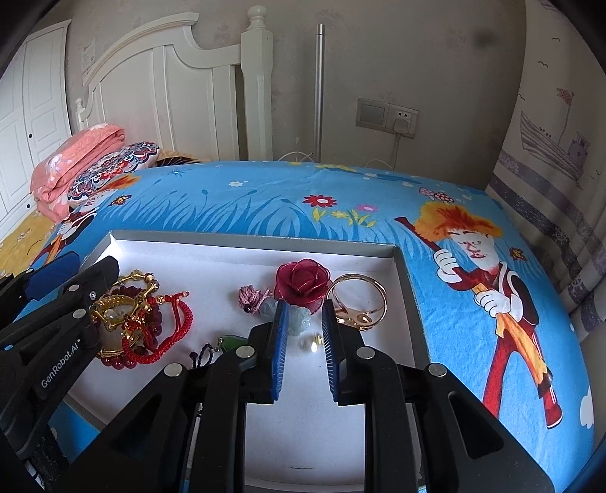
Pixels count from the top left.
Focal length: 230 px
Estimate the distance between the camera and the spot at pixel (299,164).
A: 827 mm
B: 176 mm
C: 81 mm
D: 381 mm

D: 381 mm

From where this photo was taken, how far away is the spot at pixel (355,401)?
A: 41 mm
B: 60 mm
C: 87 mm

B: 60 mm

Going by depth from the camera, is the spot at pixel (397,305) the nearer one relative to the spot at pixel (227,375)?
A: Yes
B: No

B: No

Tell me how far it is between the spot at pixel (299,164) and the spot at pixel (355,401).
A: 560 mm
B: 165 mm
C: 248 mm
D: 372 mm

D: 372 mm

